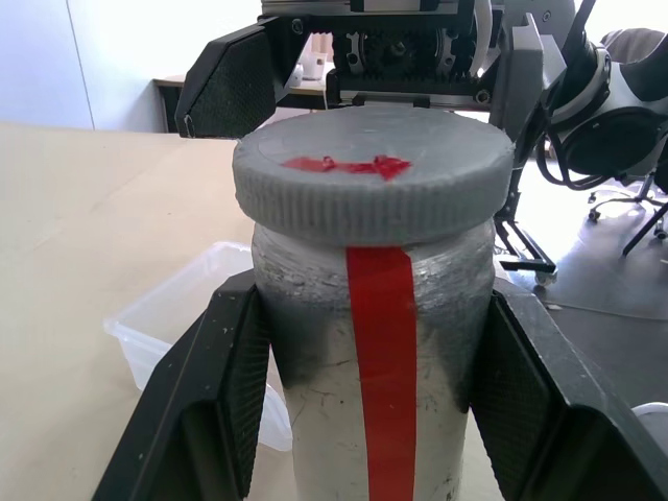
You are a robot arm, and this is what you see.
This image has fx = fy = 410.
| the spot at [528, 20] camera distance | 5.2 inches |
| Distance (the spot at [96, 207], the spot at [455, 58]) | 16.8 inches |
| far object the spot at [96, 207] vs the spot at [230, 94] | the spot at [96, 207] |
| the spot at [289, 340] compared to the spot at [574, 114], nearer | the spot at [289, 340] |
